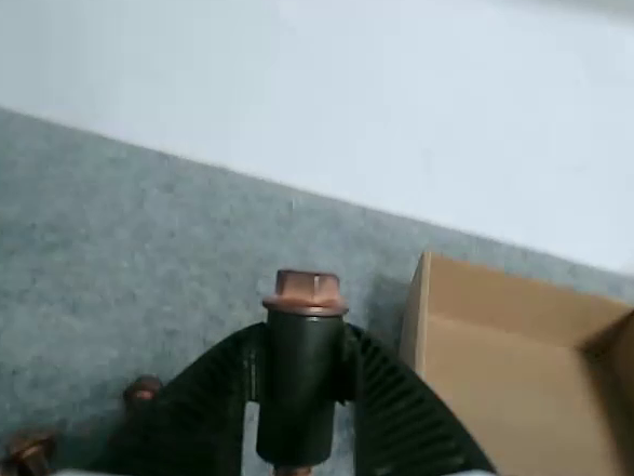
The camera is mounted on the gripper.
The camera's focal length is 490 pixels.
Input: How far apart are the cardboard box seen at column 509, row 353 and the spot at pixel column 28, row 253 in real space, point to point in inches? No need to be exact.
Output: Estimated: 13 in.
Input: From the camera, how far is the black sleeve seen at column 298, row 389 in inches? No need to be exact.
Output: Around 4 in.
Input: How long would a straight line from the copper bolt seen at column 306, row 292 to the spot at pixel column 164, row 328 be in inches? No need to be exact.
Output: 8 in or so.
